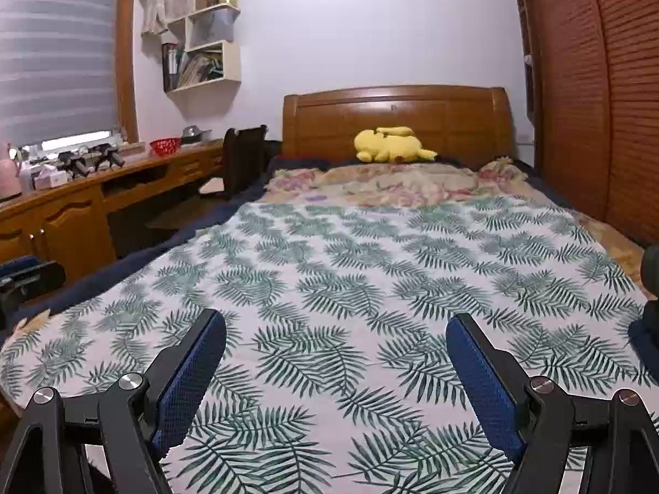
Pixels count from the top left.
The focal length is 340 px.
In terms of distance to the camera, between the leaf-print bed cover near column 334, row 447 and the yellow plush toy near column 388, row 144 the larger belongs to the yellow plush toy.
The physical length of the yellow plush toy near column 388, row 144 comes to roughly 0.384 m.
